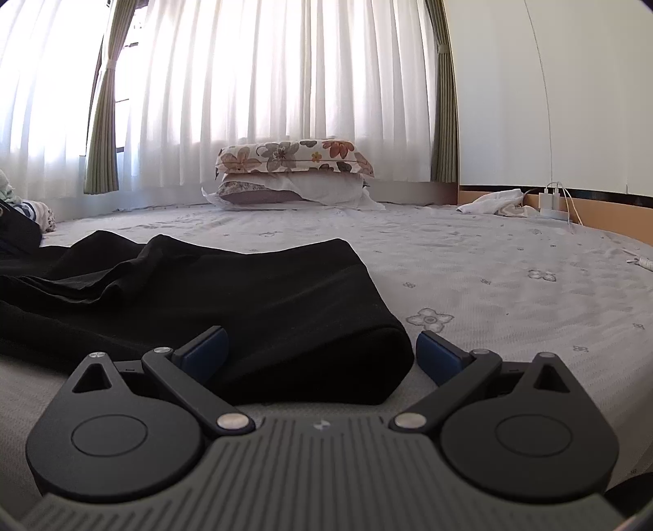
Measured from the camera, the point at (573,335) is 13.7cm away.
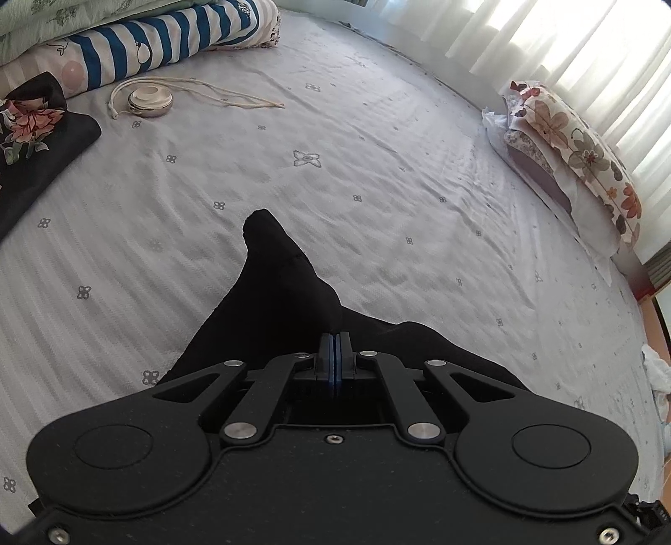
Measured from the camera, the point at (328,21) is 114.3cm away.
